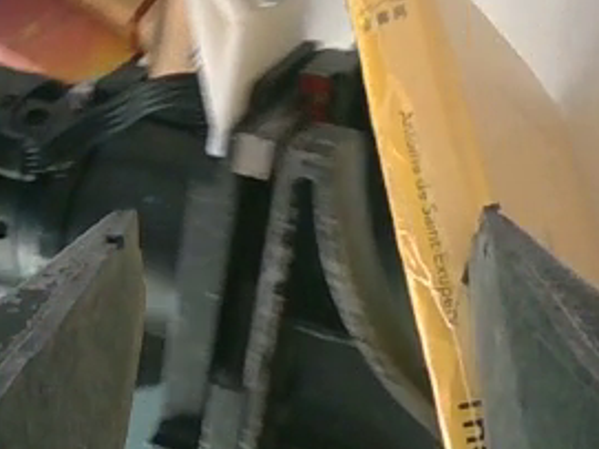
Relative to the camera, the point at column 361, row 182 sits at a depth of 7 in.
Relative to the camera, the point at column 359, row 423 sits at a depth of 8 in.
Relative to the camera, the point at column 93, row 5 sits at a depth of 15 in.
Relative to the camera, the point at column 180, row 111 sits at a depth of 9 in.
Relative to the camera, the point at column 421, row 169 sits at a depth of 6 in.
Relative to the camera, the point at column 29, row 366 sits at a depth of 4 in.
